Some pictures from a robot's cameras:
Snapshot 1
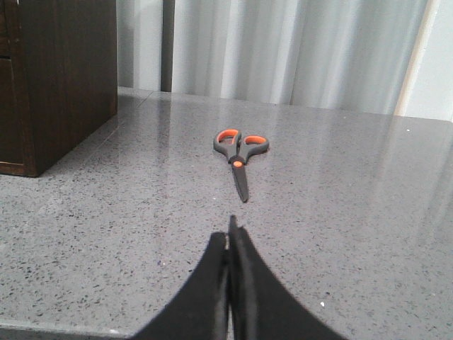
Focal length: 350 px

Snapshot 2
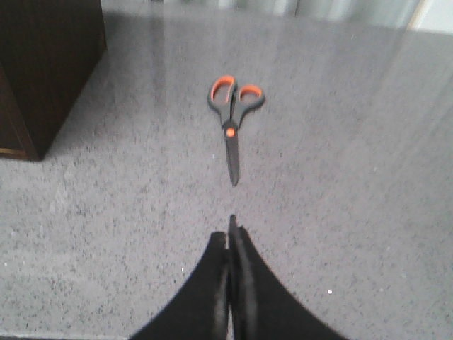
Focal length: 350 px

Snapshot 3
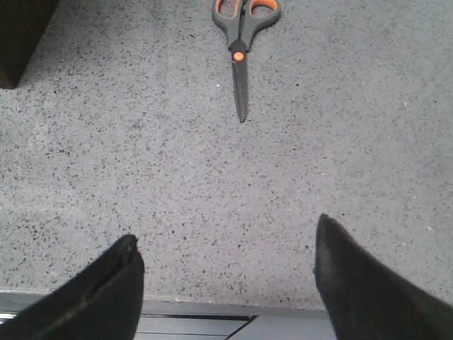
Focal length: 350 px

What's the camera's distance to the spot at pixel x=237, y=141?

31.7 cm

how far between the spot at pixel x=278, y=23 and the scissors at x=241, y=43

7.0 cm

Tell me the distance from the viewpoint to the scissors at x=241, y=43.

37.4 cm

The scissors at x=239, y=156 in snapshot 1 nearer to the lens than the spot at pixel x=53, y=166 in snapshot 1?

no

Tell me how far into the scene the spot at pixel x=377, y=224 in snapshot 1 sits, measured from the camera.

33.8 cm

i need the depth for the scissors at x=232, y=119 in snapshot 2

44.9 cm

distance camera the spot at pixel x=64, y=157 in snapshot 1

40.1 cm

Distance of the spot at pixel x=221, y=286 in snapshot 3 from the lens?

25.0 cm

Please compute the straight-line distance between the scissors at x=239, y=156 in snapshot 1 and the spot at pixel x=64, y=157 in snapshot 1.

20.5 cm

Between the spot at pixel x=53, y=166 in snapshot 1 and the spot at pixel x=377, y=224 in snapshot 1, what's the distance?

33.6 cm

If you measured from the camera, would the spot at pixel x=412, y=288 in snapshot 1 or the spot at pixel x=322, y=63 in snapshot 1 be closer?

the spot at pixel x=412, y=288 in snapshot 1

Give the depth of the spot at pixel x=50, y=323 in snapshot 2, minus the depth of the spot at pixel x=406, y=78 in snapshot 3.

-11.9 cm

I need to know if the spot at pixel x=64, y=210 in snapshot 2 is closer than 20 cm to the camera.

no

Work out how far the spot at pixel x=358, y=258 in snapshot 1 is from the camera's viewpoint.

28.3 cm

